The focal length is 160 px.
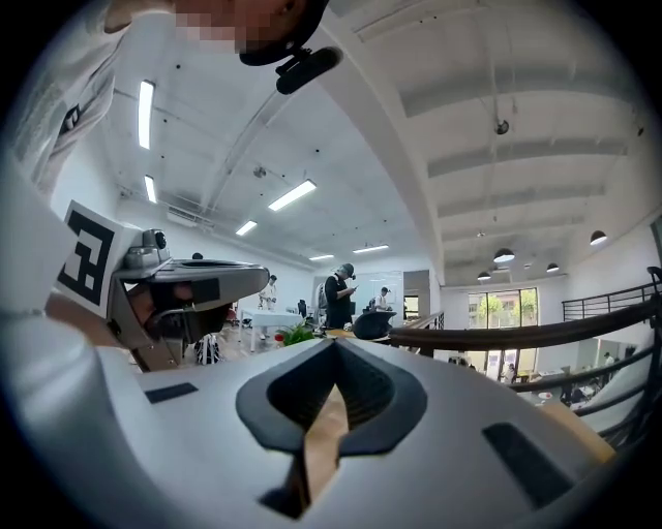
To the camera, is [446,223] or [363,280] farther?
[363,280]

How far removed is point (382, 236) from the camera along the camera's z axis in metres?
5.662

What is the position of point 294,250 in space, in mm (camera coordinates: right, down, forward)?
(-1719, -533, 6739)

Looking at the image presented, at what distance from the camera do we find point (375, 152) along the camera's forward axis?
96.6cm

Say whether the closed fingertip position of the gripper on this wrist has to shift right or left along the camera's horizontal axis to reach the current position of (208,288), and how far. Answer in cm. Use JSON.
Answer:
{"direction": "left", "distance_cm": 9.9}

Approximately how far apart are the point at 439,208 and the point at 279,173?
4219 millimetres

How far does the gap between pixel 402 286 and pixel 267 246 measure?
5419 millimetres

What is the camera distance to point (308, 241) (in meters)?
6.853

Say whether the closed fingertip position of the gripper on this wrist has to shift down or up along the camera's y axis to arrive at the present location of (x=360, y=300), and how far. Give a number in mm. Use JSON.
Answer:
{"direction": "down", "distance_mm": 1416}

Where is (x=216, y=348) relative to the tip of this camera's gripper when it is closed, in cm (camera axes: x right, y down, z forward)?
(-173.7, 123.6, 174.2)

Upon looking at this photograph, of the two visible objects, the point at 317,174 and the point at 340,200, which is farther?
the point at 340,200

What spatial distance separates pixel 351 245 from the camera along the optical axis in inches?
266.29

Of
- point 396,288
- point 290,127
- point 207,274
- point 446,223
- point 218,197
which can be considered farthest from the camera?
point 396,288

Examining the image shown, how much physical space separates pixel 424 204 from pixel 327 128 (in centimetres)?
200.6

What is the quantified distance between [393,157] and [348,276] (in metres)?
1.825

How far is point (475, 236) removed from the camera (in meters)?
4.075

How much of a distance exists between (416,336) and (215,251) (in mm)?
6379

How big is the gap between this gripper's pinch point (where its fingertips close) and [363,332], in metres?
0.815

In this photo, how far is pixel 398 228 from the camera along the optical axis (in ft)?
16.520

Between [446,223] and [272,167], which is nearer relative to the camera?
[272,167]

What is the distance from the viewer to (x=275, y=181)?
3404 millimetres

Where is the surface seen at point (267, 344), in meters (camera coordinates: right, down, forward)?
(-1.637, 2.034, 3.460)

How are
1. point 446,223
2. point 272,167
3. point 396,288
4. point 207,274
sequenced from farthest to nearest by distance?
point 396,288, point 446,223, point 272,167, point 207,274

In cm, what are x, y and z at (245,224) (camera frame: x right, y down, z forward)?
(-234.8, -101.8, 381.5)

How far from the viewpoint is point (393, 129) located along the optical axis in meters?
0.781

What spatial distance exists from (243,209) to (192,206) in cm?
169.0

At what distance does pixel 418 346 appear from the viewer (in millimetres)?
613
